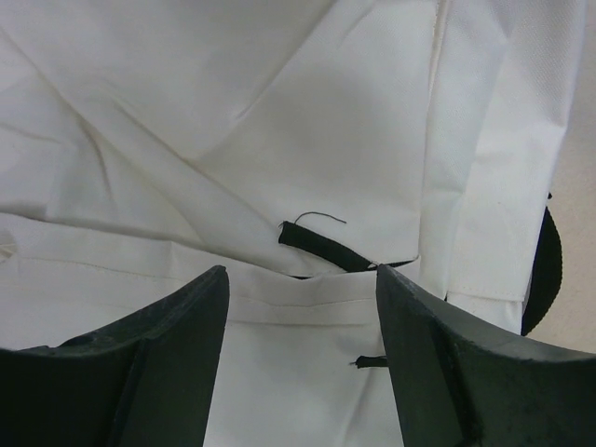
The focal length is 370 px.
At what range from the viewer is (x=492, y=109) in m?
0.208

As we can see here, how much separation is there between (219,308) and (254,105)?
0.351 ft

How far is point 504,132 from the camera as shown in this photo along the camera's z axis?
209 millimetres

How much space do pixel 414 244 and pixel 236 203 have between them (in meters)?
0.102

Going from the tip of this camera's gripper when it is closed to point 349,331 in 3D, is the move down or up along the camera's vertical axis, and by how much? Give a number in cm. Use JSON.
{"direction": "down", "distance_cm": 4.0}

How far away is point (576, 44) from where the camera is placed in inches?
7.81

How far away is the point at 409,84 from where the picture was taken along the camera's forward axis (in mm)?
197

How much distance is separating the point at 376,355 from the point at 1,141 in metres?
0.234

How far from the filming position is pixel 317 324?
0.206m

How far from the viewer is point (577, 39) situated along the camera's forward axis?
19.8 cm

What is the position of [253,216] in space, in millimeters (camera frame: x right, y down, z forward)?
(-29, -7, 202)

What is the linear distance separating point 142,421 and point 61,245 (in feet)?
0.527

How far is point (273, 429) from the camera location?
0.208 metres

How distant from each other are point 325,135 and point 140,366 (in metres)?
0.160

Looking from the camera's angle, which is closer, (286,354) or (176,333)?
(176,333)

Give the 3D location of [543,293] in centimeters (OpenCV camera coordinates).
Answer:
(15.2, 4.1, 23.1)

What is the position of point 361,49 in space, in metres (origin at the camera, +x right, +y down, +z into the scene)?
(0.030, -0.094, 0.192)

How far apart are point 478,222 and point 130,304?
20.3 centimetres

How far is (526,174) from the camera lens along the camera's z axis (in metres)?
0.212

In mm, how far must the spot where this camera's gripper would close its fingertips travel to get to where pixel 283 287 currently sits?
58

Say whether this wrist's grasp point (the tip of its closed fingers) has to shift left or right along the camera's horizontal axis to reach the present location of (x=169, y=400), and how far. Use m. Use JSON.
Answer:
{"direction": "left", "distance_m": 0.030}

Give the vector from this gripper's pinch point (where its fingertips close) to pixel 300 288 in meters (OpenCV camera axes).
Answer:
(-0.002, 0.015, 0.055)

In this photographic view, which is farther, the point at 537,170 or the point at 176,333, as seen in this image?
the point at 537,170

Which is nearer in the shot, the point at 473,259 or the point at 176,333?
the point at 176,333

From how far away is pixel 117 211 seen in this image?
196mm
